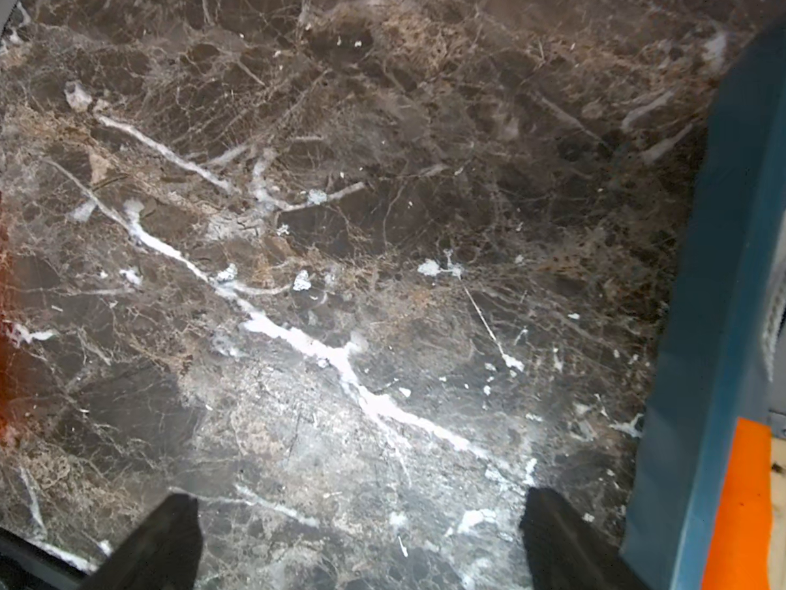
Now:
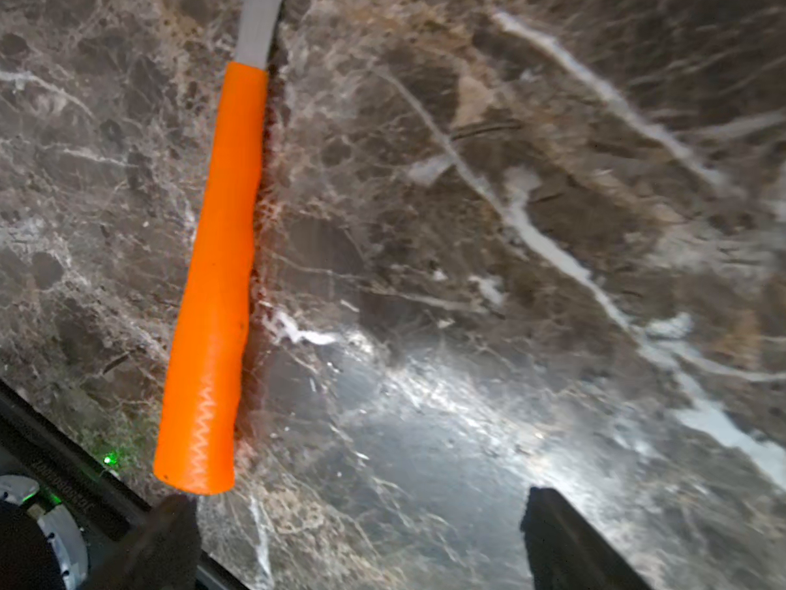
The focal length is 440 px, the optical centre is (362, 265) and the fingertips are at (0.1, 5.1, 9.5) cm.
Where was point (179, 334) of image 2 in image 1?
out of view
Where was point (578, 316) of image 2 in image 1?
[181, 280]
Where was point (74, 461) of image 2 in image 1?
out of view
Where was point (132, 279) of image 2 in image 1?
out of view
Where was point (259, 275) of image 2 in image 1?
out of view
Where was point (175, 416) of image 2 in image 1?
out of view
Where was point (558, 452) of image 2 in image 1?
[192, 370]
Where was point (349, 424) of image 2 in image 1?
[72, 390]
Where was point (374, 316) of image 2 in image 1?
[72, 311]
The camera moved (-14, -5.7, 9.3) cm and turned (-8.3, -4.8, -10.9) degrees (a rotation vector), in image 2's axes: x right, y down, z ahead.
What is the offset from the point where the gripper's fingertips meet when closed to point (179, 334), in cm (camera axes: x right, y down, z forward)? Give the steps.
Same point in image 1: out of view, so can't triangulate
Depth by eye ≈ 16.0 cm
Right of the camera ≈ -6.7 cm
Down from the camera ≈ 2.3 cm
From the fingertips = (right, down, depth) - fingertips = (-6.7, 2.3, 16.0) - (0.1, 5.1, 9.5) = (-6.8, -2.8, 6.5) cm
Between the fingers? no
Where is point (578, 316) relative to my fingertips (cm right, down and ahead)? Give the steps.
Same point in image 1: (181, 280)
Lens distortion: small
With the camera's turn undone = (181, 280) rotated by (8.3, 4.8, 10.9) degrees = (227, 186)
Shift in x = 227 - 578 = -351 px
Pixels from centre = 227 - 362 = -135 px
Depth = (focal length · move right - pixels from centre · move ahead) / shift = (440 · (-14) - (-135) · 9.3) / (-351) = (-6160 - (-1255.5)) / (-351) = -4904.5 / (-351) = 14.0 cm
Right of the camera = (x - centre x) · depth / focal length = (578 - 362) · 14.0 / 440 = 6.9 cm
Down from the camera = (y - centre y) · depth / focal length = (316 - 265) · 14.0 / 440 = 1.6 cm
From the fingertips = (right, down, depth) - fingertips = (6.9, 1.6, 14.0) - (0.1, 5.1, 9.5) = (6.8, -3.5, 4.5) cm
Between the fingers? no
